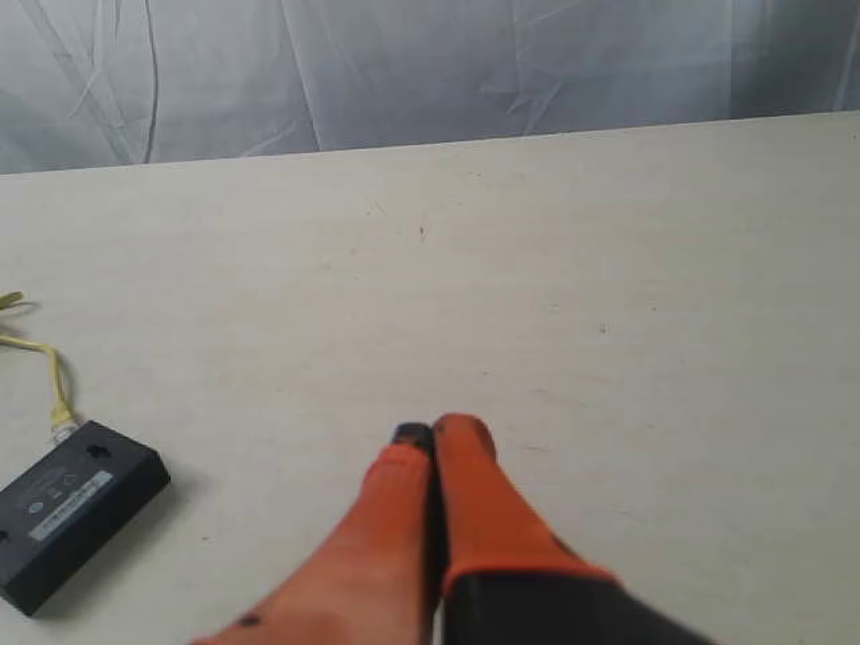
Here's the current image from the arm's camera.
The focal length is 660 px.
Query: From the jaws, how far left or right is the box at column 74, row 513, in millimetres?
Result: left 167mm
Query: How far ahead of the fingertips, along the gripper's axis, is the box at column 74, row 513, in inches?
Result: 6.3in
